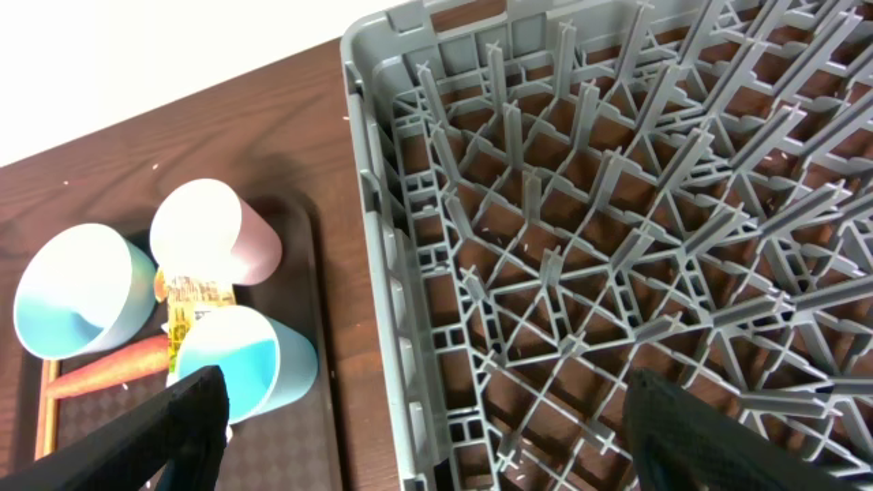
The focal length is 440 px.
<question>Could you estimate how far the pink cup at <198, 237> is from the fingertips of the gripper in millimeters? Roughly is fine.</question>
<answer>332 millimetres</answer>
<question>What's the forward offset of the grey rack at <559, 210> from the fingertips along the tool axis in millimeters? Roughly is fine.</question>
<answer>263 millimetres</answer>
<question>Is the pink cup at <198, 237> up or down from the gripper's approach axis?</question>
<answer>down</answer>
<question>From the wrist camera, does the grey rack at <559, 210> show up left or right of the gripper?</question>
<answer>right</answer>
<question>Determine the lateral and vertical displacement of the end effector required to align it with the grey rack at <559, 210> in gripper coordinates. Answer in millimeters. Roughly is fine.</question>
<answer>right: 101 millimetres, down: 53 millimetres</answer>
